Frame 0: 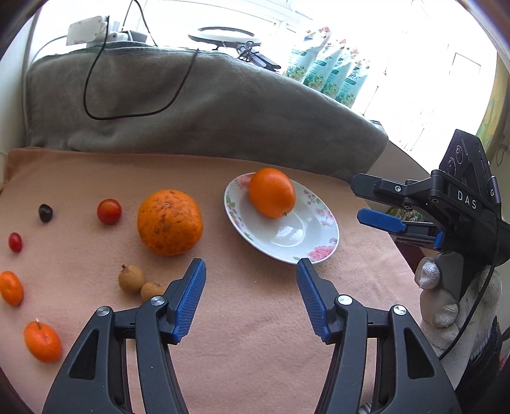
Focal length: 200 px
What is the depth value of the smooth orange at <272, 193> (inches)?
10.2 inches
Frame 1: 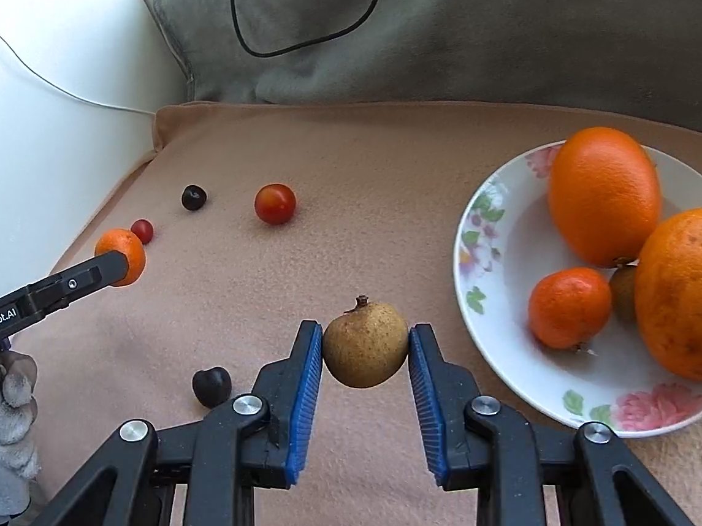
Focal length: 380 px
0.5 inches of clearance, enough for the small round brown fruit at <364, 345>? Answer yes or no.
no
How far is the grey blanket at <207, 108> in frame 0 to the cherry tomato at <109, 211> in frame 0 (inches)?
7.9 inches
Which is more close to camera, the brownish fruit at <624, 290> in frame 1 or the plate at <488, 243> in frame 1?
the brownish fruit
